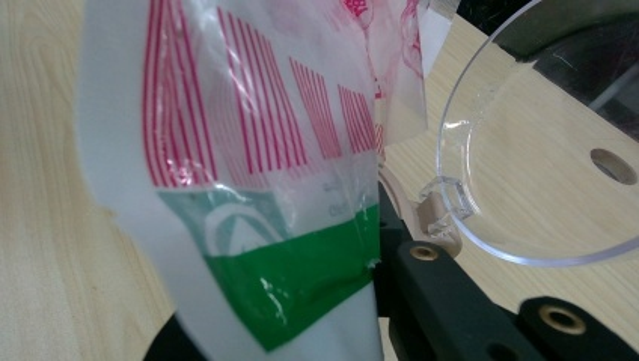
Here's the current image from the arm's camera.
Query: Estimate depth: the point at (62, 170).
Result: Approximately 209 millimeters.
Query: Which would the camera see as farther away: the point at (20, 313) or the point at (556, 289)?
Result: The point at (556, 289).
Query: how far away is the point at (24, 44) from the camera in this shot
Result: Approximately 269 millimeters.
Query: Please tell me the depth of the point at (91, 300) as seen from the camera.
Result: Approximately 169 millimeters.
